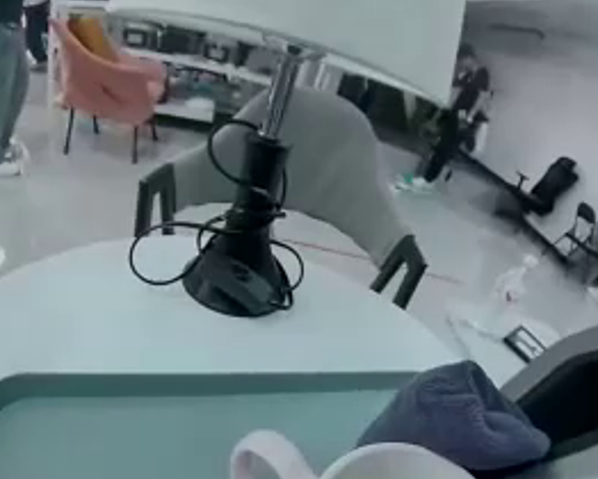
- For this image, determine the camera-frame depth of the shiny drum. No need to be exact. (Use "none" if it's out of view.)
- none
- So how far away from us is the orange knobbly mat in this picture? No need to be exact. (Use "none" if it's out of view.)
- none
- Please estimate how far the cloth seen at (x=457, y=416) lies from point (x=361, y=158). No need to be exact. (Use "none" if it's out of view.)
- I get 69 centimetres.
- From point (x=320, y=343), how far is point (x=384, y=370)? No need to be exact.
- 6 centimetres
